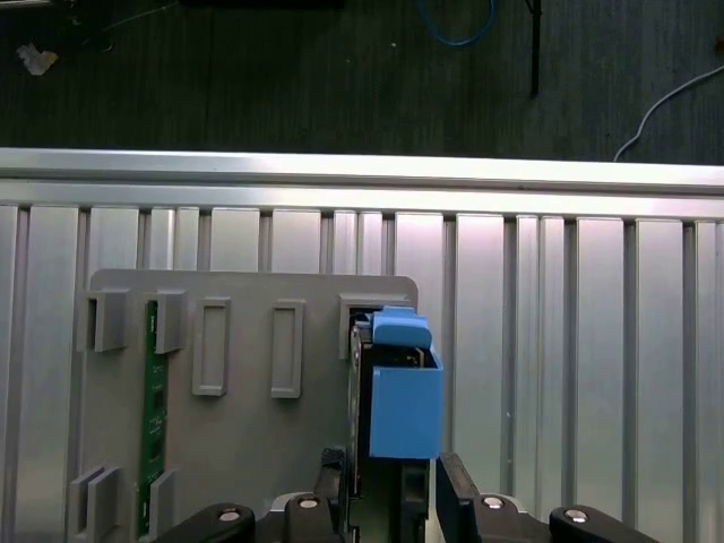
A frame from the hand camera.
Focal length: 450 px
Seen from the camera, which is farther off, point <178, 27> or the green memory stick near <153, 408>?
point <178, 27>
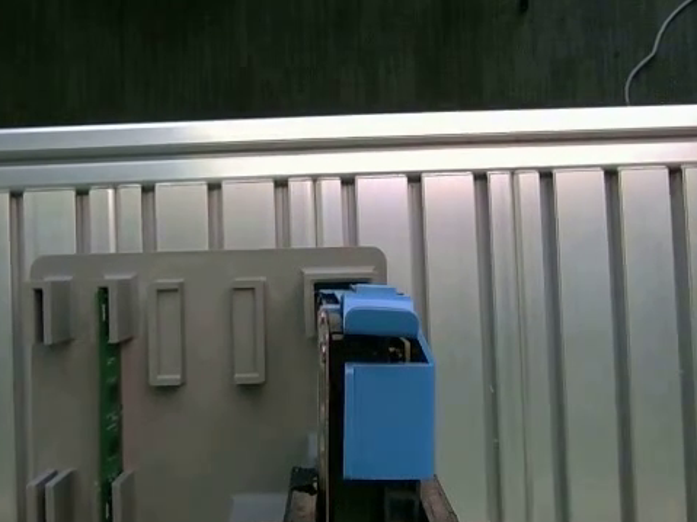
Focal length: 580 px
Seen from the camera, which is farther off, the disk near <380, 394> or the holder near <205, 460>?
the holder
